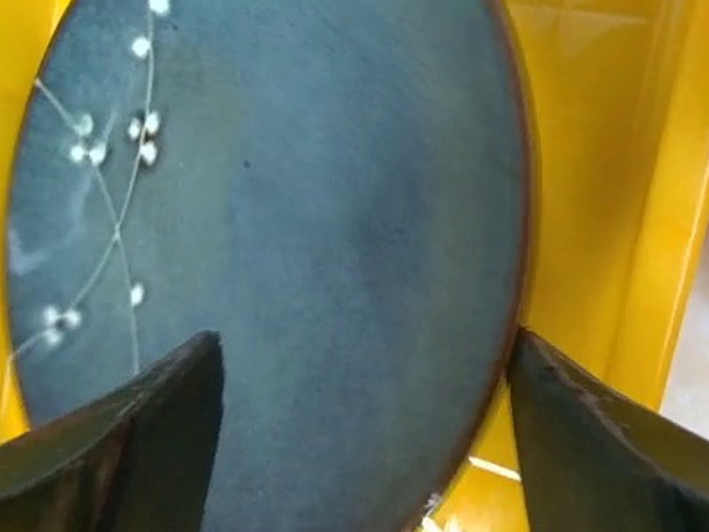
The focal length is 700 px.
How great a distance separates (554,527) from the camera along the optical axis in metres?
0.098

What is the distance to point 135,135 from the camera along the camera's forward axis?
0.722 feet

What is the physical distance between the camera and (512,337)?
0.138 meters

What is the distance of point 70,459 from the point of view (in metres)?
0.083

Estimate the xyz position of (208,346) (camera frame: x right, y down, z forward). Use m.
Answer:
(-0.027, 0.015, 0.130)

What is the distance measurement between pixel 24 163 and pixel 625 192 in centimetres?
19.7

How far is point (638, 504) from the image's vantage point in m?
0.067

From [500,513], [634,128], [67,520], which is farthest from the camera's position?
[500,513]

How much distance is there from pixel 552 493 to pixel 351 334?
0.077m

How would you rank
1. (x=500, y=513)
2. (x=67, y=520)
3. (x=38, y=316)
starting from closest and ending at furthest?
(x=67, y=520)
(x=500, y=513)
(x=38, y=316)

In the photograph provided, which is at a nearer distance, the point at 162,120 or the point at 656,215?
the point at 656,215

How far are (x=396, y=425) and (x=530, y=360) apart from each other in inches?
1.86

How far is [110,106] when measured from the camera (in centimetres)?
22.5

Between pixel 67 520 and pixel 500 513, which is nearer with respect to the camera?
pixel 67 520

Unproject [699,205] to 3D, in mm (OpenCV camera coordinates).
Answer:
(67, -12, 133)

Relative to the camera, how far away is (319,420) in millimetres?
174

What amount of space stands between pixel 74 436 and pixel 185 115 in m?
0.137

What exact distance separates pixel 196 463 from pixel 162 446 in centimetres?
1.9

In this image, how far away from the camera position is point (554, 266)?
201 mm

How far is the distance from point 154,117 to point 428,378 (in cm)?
12.2

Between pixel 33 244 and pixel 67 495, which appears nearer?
pixel 67 495

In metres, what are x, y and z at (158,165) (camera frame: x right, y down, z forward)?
(-0.060, -0.031, 0.216)

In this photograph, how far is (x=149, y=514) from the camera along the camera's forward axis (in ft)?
0.294
